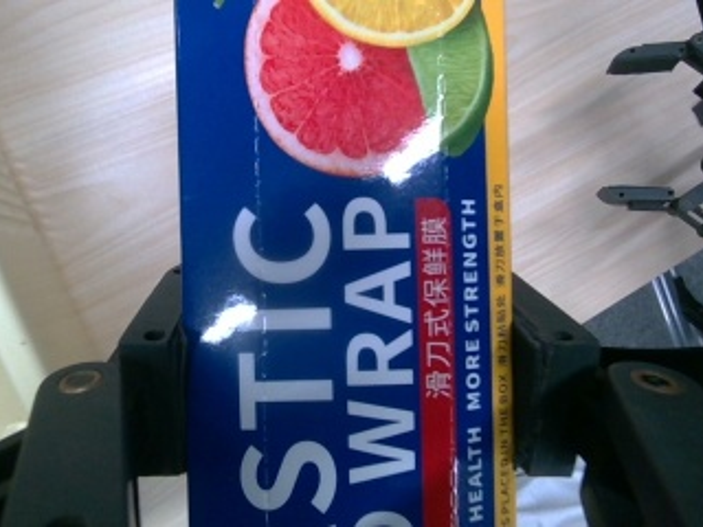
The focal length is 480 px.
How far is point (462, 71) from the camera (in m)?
0.079
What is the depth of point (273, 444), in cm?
7.8
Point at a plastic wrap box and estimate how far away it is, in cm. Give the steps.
Location: (339, 308)
Edges: (183, 267), (508, 259)
Size in pixels = √((508 - 183)² + (267 - 259)²) = 325 px
Physical size ≈ 5.4 cm
Depth = focal length × physical size / size in pixels = 480 × 5.4 / 325 = 8.0 cm
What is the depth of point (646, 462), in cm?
5.4
